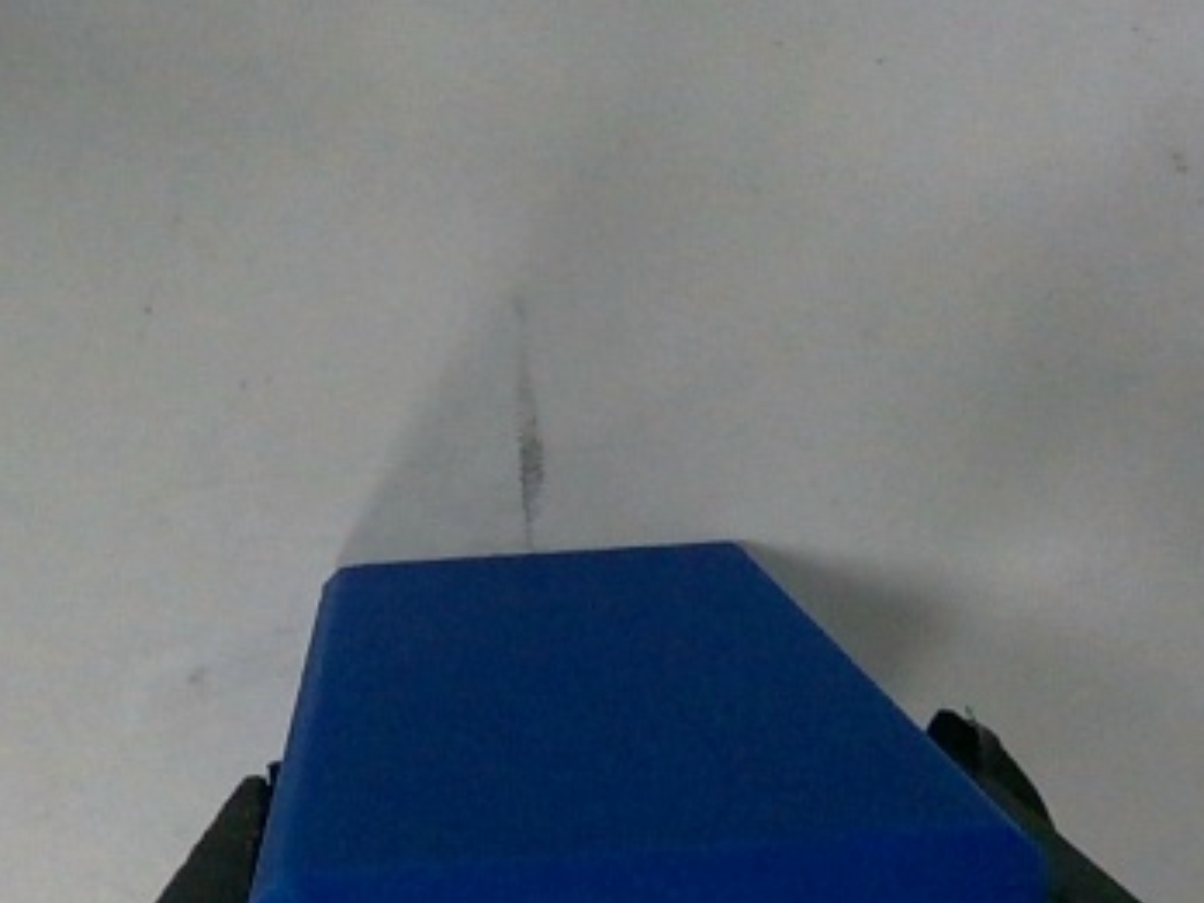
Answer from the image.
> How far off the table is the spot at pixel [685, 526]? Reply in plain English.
Measured up from the table, the spot at pixel [685, 526] is at 0.0 cm.
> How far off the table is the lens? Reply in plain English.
The camera is 13.7 cm above the table.
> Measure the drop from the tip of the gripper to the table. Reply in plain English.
The fingertips are 4.4 cm off the table.
